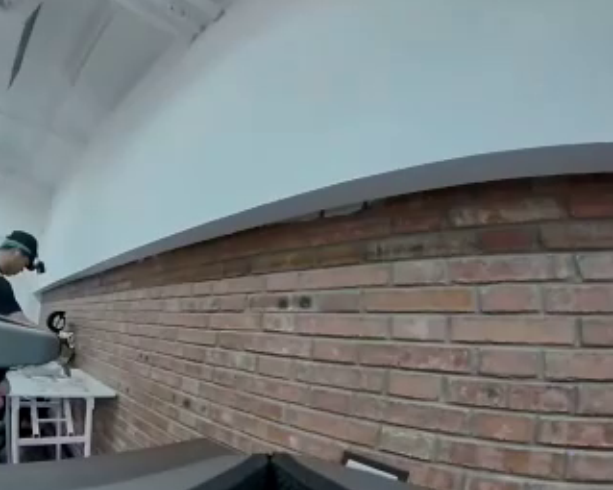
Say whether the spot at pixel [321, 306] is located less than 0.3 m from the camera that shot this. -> no
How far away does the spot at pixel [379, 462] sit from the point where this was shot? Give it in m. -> It's about 0.470 m away.
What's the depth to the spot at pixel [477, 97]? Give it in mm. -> Depth: 497 mm.
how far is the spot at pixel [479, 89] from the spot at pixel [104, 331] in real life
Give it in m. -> ~1.874 m
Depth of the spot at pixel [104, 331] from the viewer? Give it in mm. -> 1366 mm, roughly.
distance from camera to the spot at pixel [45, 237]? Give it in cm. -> The camera is 309.8 cm from the spot at pixel [45, 237].
